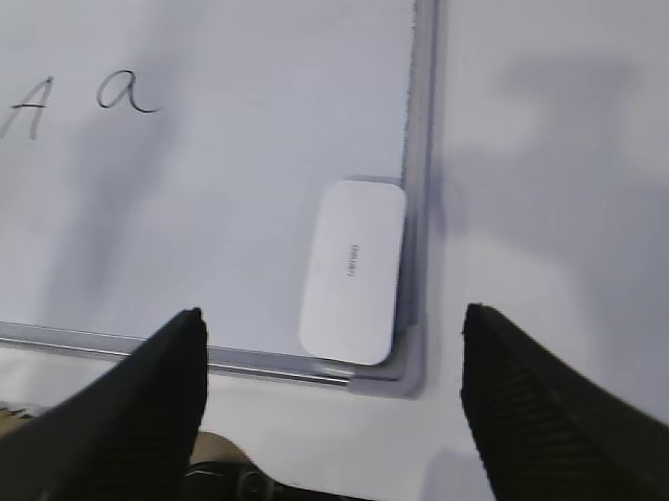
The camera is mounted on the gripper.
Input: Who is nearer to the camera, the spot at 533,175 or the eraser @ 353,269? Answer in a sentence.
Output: Out of the spot at 533,175 and the eraser @ 353,269, closest to the camera is the eraser @ 353,269.
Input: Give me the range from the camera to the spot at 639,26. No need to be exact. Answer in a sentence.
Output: The spot at 639,26 appears at a camera distance of 437mm.
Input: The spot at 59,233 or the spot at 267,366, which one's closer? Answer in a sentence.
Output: For the spot at 267,366 versus the spot at 59,233, closer to the camera is the spot at 267,366.
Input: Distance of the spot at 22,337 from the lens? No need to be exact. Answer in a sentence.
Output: Relative to the camera, the spot at 22,337 sits at a depth of 394mm.
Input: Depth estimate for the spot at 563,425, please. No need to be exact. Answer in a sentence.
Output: The estimated depth of the spot at 563,425 from the camera is 74mm.
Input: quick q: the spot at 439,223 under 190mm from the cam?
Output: Nope.
